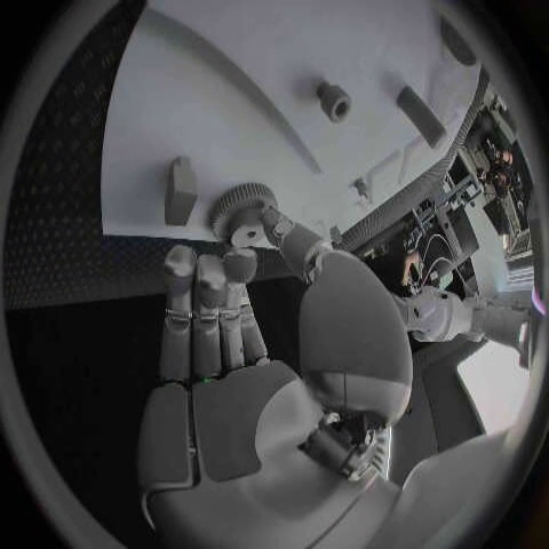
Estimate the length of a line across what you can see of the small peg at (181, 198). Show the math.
Actual span ~ 3.1 cm
Edge pixels: (181, 157), (181, 225)
Span in the image = 225 - 157 = 68 px
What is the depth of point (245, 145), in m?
0.082
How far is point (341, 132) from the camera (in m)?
0.088
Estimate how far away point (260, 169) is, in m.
0.104
